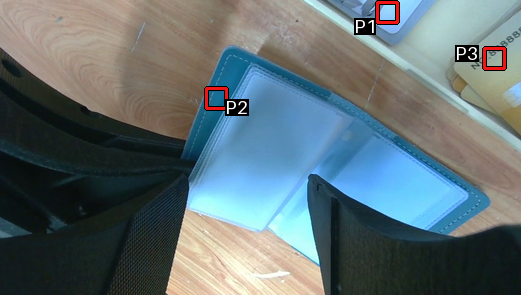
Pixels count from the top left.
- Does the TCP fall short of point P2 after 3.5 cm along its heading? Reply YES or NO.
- NO.
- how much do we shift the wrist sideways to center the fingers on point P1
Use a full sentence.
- The lateral move that lines the hand up with point P1 is 6.3 cm right.
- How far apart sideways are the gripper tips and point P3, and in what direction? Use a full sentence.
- Measured sideways from the fingers, the position of point P3 is 10.5 cm right.
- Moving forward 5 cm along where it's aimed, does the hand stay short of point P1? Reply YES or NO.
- NO.
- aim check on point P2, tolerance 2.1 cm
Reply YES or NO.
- NO.
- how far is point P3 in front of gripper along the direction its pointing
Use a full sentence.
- The approach-axis offset between the TCP and point P3 is 1.8 cm.
